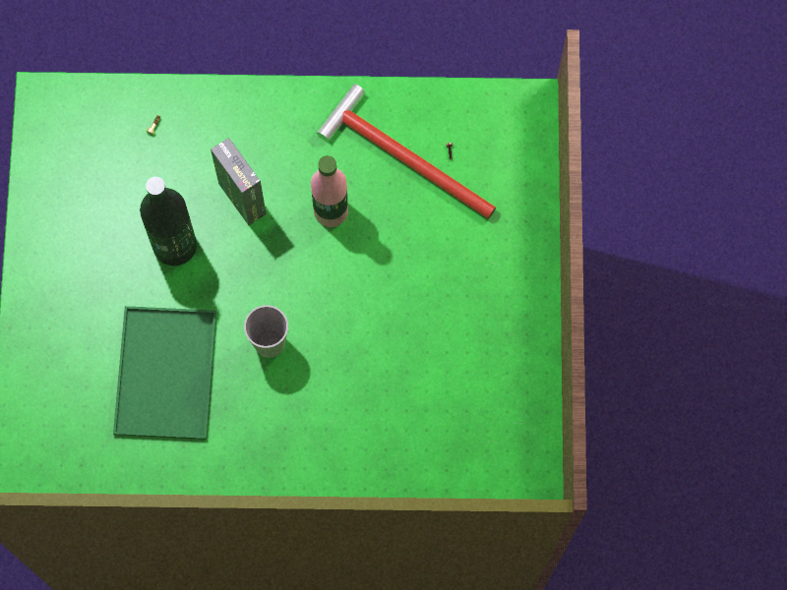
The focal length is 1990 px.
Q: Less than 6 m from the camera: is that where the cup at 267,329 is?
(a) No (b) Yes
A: (b) Yes
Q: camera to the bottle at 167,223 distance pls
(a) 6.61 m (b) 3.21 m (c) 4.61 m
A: (b) 3.21 m
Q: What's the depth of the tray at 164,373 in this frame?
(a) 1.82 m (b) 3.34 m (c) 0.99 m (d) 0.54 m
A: (b) 3.34 m
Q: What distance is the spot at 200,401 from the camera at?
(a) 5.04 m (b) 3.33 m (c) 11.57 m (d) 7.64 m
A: (b) 3.33 m
